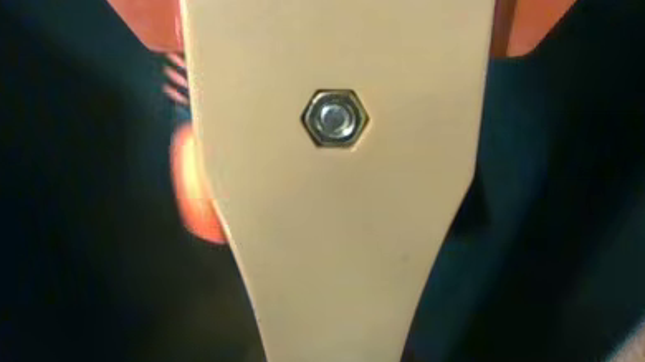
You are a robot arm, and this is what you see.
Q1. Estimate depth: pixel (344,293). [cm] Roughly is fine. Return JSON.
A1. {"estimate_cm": 8}

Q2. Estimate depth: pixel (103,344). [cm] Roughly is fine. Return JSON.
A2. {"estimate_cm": 18}

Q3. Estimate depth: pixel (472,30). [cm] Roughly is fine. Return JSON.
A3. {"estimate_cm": 7}

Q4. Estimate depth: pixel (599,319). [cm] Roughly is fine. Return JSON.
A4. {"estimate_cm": 21}

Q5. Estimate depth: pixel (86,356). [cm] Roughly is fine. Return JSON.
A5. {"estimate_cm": 18}

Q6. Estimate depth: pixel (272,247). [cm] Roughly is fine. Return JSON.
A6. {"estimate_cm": 7}

